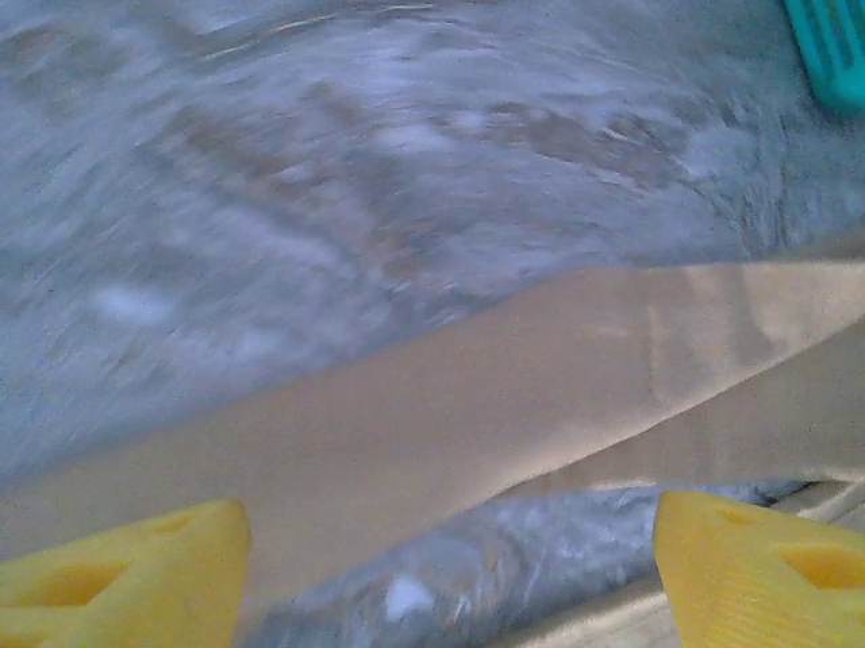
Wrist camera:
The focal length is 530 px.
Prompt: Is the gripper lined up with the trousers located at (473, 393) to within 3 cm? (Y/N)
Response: N.

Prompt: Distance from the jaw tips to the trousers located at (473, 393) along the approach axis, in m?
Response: 0.147 m.

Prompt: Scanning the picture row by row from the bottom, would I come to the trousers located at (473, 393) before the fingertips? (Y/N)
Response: N.

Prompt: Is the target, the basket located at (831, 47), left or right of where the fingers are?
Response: Right.

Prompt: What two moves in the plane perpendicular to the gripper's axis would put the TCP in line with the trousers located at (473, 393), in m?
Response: 0.014 m right, then 0.068 m down.

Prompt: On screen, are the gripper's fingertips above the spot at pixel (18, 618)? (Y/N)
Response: Y.

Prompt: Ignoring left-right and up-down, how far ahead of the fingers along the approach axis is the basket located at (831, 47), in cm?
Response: 27.1 cm.

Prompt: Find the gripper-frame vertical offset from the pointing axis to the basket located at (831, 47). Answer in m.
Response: 0.085 m up.

